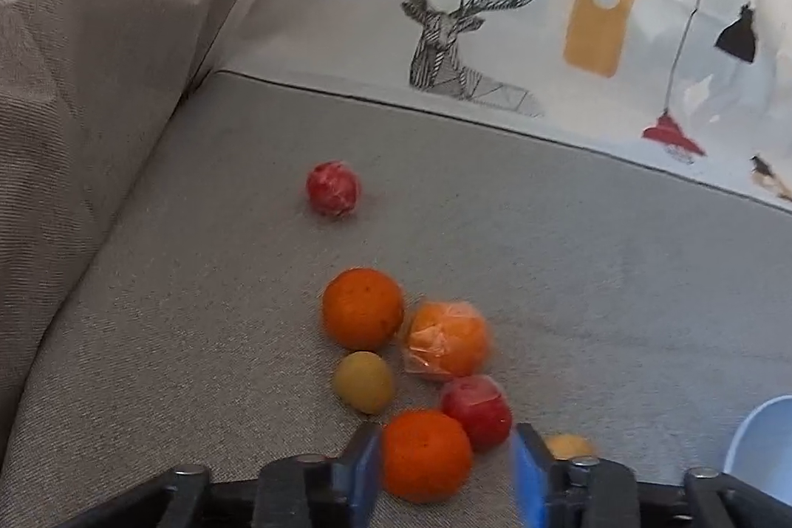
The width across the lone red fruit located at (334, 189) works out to 3 centimeters.
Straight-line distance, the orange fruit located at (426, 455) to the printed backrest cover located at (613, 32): 47 centimeters.
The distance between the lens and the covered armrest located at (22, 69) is 13 centimeters.
